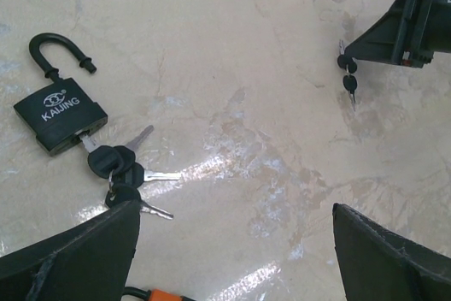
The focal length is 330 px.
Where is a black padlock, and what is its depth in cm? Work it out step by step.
Pixel: (58, 113)
Endpoints: (29, 51), (88, 134)
Apparent size = sqrt((88 - 29)^2 + (134 - 51)^2) = 102 px
True size ≈ 9.2 cm
Depth = focal length * true size / apparent size = 330 * 9.2 / 102 = 29.8 cm
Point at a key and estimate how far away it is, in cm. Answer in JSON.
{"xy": [121, 192], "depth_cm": 29.4}
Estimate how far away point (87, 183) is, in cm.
29.2
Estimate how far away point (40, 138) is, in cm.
26.4
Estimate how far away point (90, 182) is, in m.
0.293
